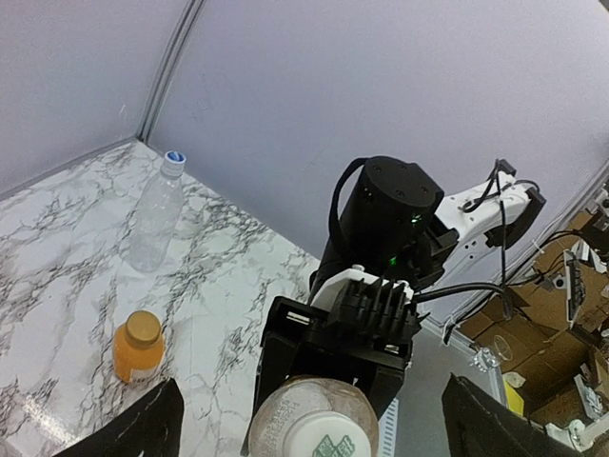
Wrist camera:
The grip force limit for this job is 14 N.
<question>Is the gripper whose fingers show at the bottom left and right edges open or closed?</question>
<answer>That gripper is open.</answer>
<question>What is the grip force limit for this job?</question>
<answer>The grip force limit is 14 N.</answer>
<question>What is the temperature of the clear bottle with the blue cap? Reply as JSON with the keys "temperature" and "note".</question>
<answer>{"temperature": null, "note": "The temperature can't be told from the photo."}</answer>
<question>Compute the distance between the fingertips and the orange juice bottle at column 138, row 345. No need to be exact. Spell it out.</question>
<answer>Two hundred eighty-three millimetres</answer>
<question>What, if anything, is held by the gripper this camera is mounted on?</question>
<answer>It doesn't appear to be holding anything.</answer>
